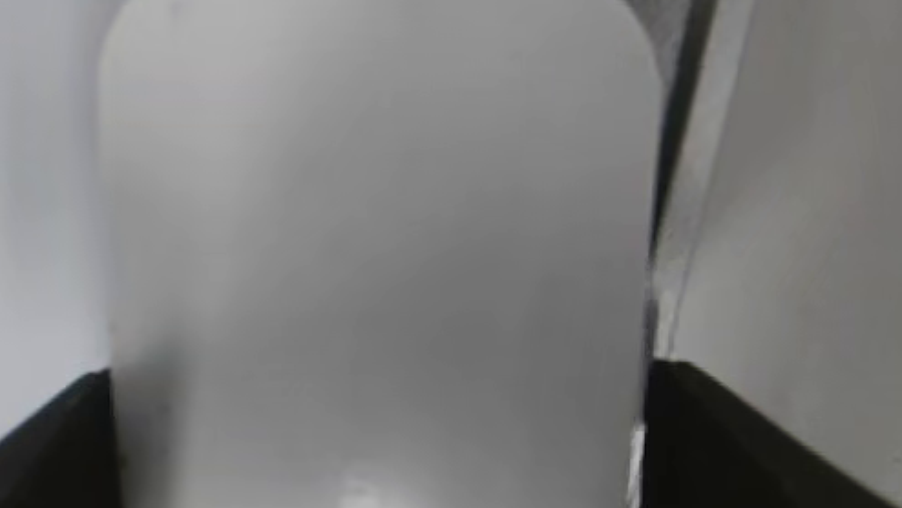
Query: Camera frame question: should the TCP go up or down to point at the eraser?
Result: Up
